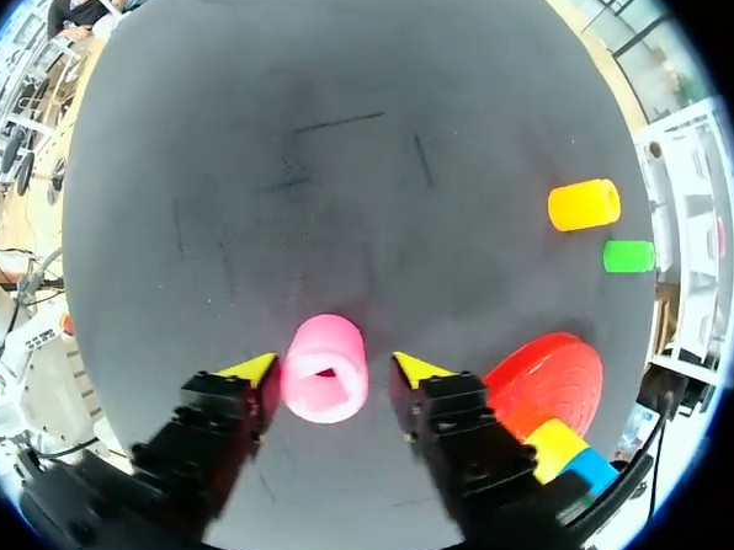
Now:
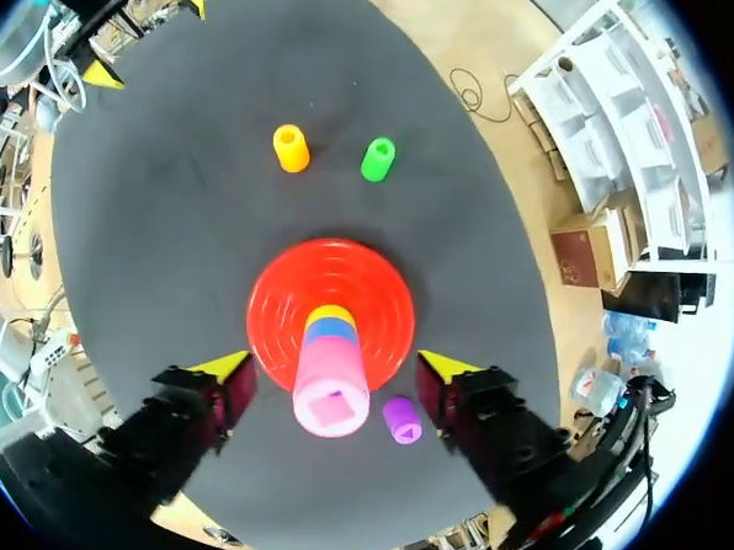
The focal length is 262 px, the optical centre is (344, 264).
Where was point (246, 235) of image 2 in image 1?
[493, 306]
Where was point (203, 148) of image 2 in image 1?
[434, 108]
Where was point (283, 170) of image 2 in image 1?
[555, 217]
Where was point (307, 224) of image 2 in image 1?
[561, 309]
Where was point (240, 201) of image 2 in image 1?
[497, 241]
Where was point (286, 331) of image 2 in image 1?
hidden
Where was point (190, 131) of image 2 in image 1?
[402, 66]
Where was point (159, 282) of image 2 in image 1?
[272, 339]
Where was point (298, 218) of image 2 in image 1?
[557, 298]
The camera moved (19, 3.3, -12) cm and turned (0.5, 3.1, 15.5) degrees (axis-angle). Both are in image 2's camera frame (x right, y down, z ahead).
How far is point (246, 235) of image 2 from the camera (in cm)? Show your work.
Same point in image 1: (493, 306)
Lens distortion: too large to triangulate
Estimated depth ≈ 26.3 cm
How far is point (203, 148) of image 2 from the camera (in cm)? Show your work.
Same point in image 1: (434, 108)
Lens distortion: too large to triangulate
Estimated depth ≈ 25.8 cm
